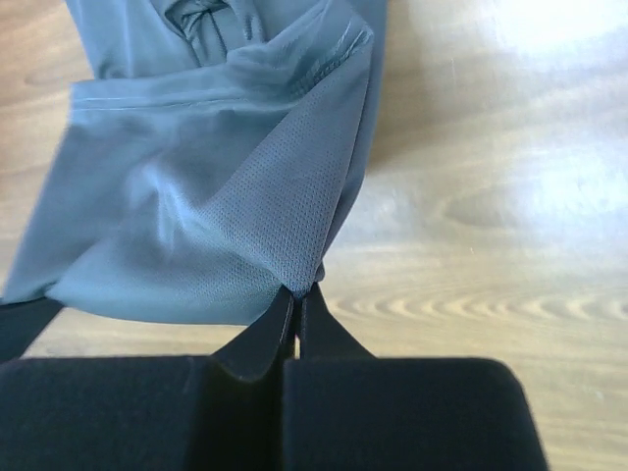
depth of the spot at pixel (544, 161)

0.210 meters.

How far does the spot at pixel (37, 160) lie from the point of view of this shot?

0.348 meters.

For this image, determine the depth of the spot at pixel (453, 184).

0.232 meters.

What depth does the camera see the spot at pixel (567, 191) at?

0.212 meters.

